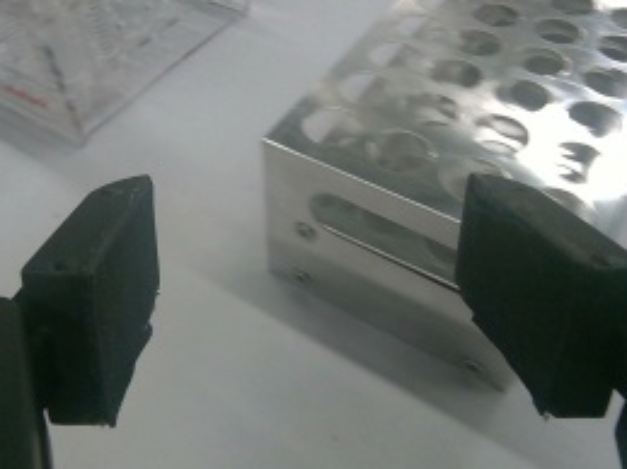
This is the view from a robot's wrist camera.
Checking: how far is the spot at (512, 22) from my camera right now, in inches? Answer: 8
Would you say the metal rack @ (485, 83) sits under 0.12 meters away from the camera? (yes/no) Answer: No.
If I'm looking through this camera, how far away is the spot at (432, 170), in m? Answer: 0.16
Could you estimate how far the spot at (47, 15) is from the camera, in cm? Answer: 21
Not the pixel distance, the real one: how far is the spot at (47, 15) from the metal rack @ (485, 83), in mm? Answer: 181
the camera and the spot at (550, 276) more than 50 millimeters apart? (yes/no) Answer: Yes.
